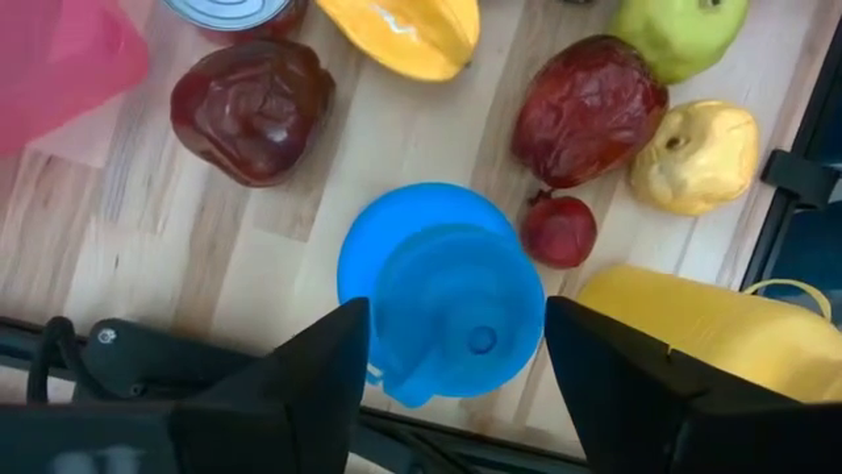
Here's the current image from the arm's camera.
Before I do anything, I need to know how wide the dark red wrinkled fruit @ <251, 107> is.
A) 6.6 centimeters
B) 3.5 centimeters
A)
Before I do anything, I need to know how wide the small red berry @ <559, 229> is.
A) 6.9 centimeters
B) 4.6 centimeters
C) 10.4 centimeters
B)
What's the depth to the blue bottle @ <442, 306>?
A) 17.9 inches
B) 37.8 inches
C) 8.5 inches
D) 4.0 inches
D)
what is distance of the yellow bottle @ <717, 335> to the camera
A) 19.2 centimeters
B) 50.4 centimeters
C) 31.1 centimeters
A)
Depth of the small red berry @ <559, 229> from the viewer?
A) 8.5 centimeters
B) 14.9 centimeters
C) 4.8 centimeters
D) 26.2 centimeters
D)
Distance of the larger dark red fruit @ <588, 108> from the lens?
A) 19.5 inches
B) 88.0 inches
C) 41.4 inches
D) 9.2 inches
D)
